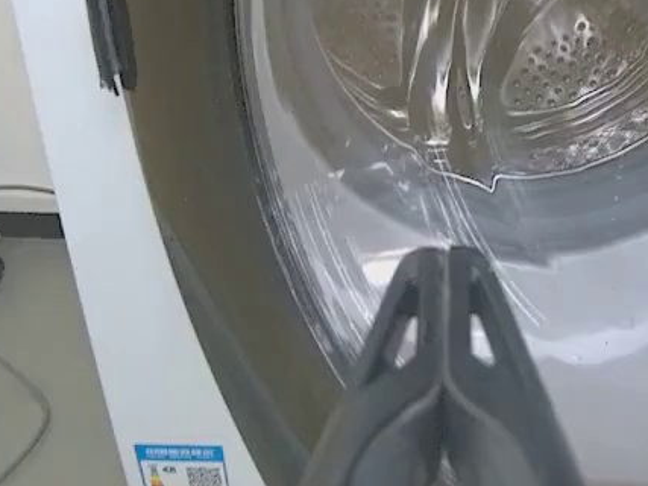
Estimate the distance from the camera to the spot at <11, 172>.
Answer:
1132 millimetres
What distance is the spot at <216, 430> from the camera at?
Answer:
593 millimetres
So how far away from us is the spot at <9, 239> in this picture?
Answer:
1192 millimetres
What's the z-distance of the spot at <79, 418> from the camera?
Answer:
849 millimetres
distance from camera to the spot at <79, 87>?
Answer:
456 millimetres
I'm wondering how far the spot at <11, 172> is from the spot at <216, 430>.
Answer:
689 millimetres
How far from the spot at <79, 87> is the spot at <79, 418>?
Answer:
494 millimetres
